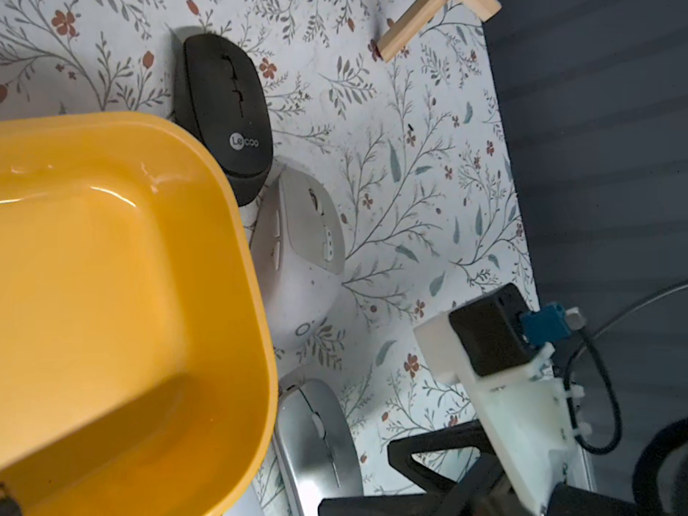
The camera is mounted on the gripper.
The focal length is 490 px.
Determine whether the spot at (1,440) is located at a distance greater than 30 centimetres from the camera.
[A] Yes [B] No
B
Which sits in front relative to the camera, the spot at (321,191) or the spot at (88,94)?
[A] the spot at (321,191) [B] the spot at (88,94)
B
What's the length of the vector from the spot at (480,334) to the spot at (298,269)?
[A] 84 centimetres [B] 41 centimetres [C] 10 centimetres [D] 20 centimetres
C
